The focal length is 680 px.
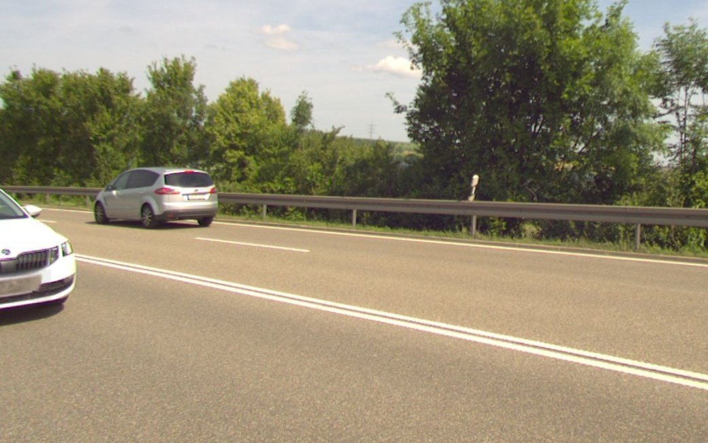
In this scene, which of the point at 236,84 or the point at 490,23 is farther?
the point at 236,84

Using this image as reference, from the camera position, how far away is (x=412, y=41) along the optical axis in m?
18.5

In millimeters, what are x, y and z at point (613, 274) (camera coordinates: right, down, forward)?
(3842, 789, 9791)

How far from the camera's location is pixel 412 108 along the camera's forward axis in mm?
20214

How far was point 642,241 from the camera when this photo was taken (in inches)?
561

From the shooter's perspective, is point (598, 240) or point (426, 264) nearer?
point (426, 264)

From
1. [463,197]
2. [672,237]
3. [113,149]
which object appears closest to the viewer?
[672,237]

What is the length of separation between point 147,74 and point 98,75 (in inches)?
380

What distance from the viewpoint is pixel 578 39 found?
585 inches

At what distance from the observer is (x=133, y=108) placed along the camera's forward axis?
37.3 meters

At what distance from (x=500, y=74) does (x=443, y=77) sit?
7.17ft

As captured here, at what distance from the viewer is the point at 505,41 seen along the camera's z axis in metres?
16.7

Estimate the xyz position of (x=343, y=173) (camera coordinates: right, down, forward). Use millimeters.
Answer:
(-315, -1543, 22687)

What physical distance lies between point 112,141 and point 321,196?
18.8m

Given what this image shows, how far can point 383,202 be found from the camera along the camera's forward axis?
17.0 meters

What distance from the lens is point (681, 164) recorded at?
46.7 feet

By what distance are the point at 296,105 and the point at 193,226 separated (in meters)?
8.08

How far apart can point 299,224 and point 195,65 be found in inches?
609

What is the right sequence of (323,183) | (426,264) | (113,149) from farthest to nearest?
(113,149) → (323,183) → (426,264)

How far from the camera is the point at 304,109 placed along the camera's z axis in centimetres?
2418

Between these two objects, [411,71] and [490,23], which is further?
[411,71]

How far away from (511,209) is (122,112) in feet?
89.5

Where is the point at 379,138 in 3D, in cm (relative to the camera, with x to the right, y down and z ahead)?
(88, -267, 2260)
